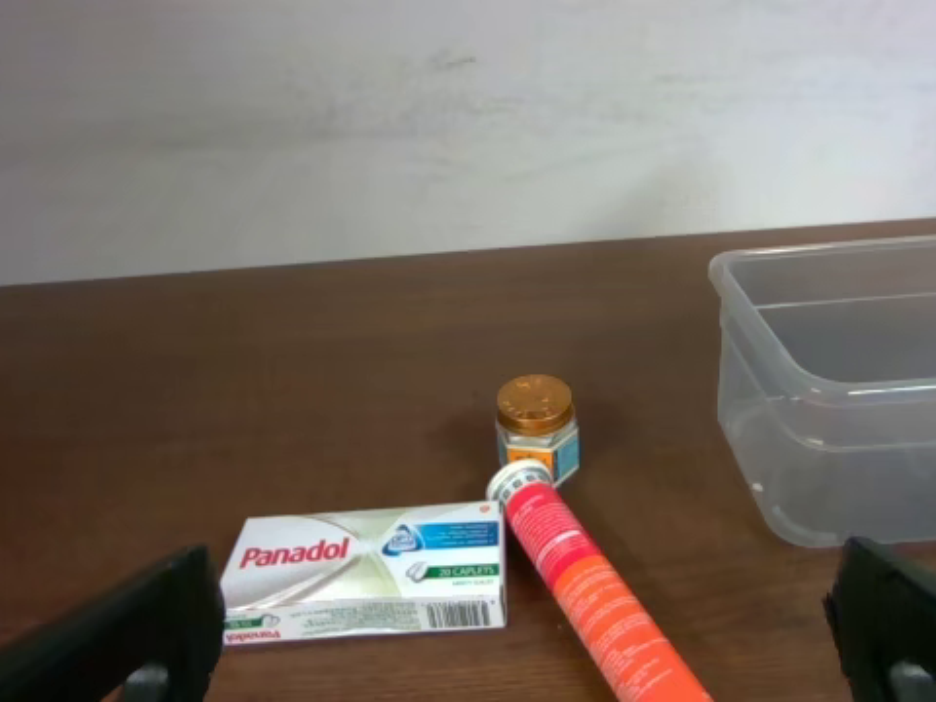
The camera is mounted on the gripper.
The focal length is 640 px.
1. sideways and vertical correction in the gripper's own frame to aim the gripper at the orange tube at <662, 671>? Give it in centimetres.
Right 4.7 cm; down 12.4 cm.
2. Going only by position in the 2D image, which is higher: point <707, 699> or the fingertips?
The fingertips.
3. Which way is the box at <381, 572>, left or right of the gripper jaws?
Left.
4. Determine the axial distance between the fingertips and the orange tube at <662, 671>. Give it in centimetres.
7.8 cm.
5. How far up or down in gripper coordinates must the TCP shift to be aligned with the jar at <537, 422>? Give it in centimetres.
Down 9.7 cm.
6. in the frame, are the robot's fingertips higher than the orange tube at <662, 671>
Yes.
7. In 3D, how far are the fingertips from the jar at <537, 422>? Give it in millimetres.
221 mm.
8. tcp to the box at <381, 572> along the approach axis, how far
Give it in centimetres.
12.7 cm.
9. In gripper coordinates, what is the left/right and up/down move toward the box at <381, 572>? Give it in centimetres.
Left 6.2 cm; down 12.7 cm.
